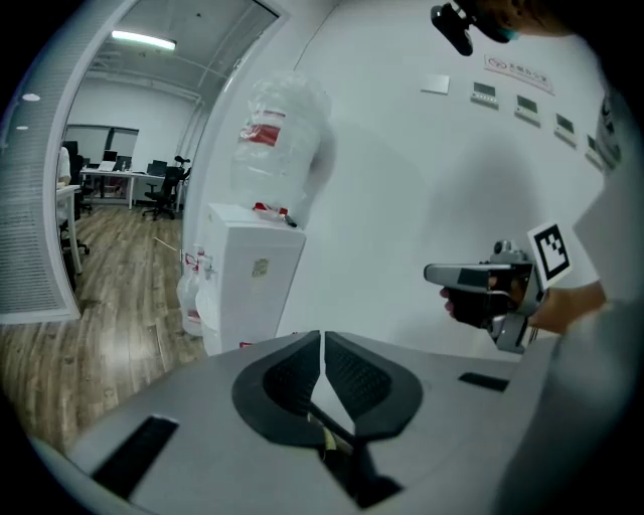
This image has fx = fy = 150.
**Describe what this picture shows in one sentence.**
A fisheye view past a black-fingered gripper shows a white-walled room with a water dispenser, a person's hand holding a device with a square marker, and a doorway to an office with desks and chairs.

**what depth is the point at <293, 127> at
Use cm. Leave out the unit.**
34.1

**Which of the two, the point at <349, 134> or the point at <217, 139>, is further from the camera?**
point at <217, 139>

**How far off is the bottle seen at <278, 130> from the point at <277, 281>, in cm? Leave out the unit.**
47.9

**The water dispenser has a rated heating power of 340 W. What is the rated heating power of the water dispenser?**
340 W

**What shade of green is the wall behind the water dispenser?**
It isn't green; it's white.

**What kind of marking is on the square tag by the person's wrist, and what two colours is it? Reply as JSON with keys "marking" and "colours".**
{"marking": "square grid-like fiducial code", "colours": ["black", "white"]}

**Camera distance of the bottle seen at <278, 130>, in cm? Leave out the unit.**
32.9

